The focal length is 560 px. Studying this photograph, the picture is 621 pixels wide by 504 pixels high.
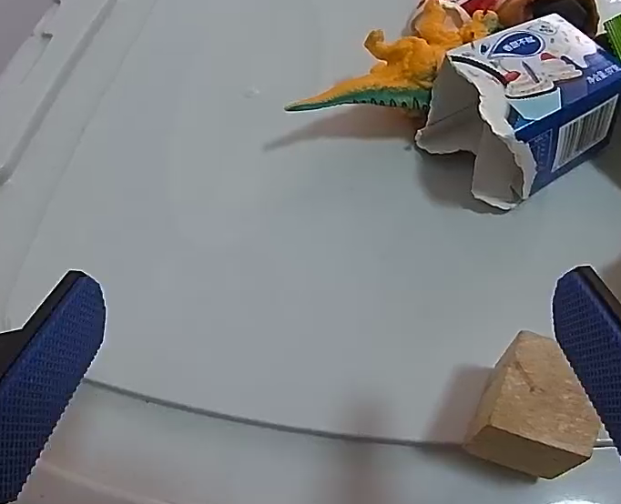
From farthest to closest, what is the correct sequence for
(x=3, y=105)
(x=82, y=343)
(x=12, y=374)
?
(x=3, y=105)
(x=82, y=343)
(x=12, y=374)

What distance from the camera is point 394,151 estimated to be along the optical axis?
255mm

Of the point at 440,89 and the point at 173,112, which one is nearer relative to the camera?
the point at 440,89

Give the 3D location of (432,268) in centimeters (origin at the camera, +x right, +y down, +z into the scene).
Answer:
(4.9, 0.8, 22.4)

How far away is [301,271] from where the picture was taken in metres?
0.225

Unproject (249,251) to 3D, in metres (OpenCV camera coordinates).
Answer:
(-0.025, 0.000, 0.230)

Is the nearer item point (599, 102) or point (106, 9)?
point (599, 102)

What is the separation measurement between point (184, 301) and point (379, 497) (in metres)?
0.104

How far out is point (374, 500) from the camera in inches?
7.02

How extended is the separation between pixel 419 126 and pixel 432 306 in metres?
0.095

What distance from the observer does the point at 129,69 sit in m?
0.287

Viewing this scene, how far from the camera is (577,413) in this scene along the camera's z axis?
0.152 metres

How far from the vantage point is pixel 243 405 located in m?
0.196

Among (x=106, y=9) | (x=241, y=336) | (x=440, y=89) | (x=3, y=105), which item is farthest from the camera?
(x=106, y=9)

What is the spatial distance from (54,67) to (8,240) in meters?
0.111

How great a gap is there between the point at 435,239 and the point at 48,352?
172mm

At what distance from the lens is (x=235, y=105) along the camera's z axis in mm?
272

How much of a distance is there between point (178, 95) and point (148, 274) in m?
0.103

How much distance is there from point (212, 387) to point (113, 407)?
3.9 cm

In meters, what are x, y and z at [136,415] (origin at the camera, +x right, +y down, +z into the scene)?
(-0.063, 0.063, 0.195)

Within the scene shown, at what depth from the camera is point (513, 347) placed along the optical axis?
0.168 m

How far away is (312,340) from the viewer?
0.210m
